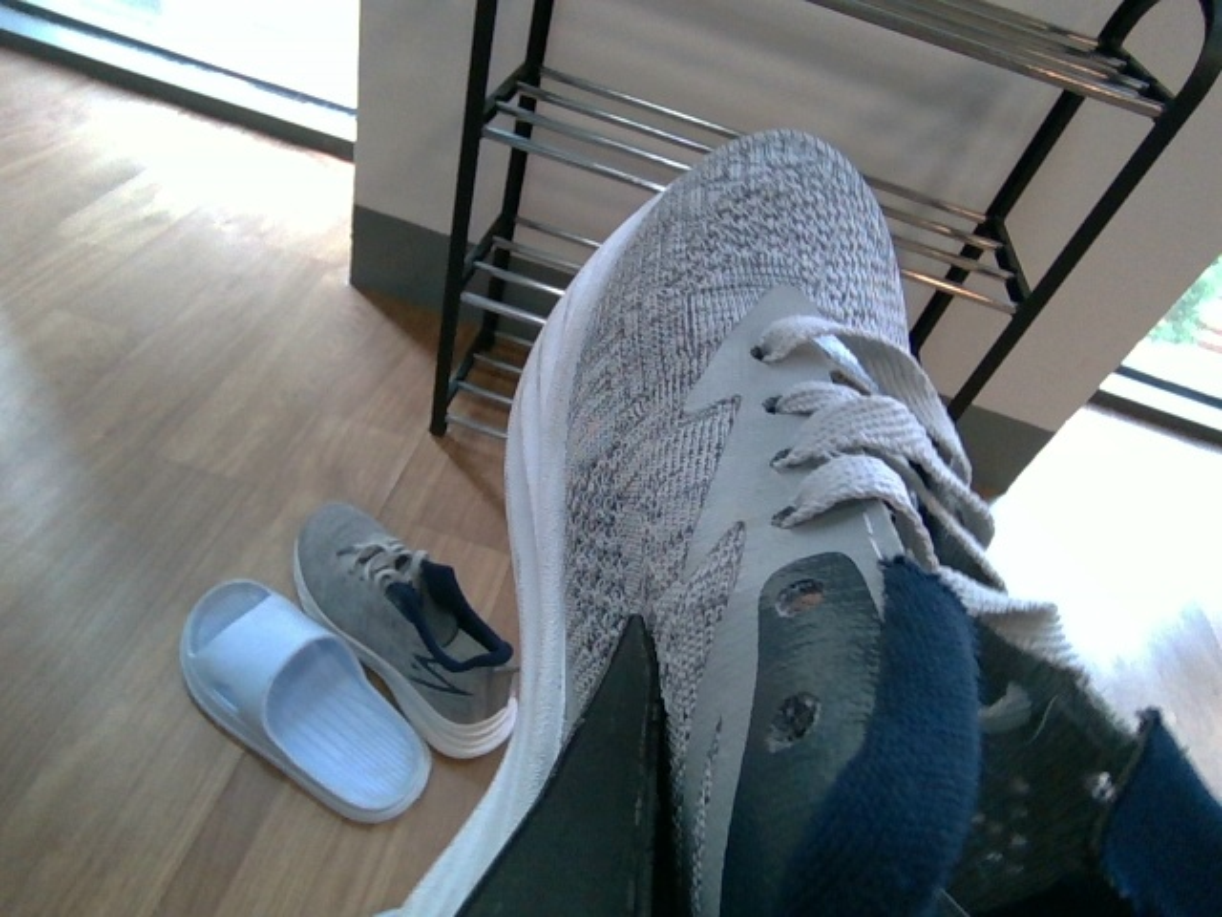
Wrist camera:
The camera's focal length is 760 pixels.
> how long is the white slipper actually, not in the image
Report lengths in cm. Return JSON.
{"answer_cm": 24.7}
> Compute the depth of the white slipper in camera coordinates. Report lengths in cm. Return JSON.
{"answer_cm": 58.9}
> Looking at this photo, what's the depth of the rack (cm)? Return JSON.
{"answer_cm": 74.2}
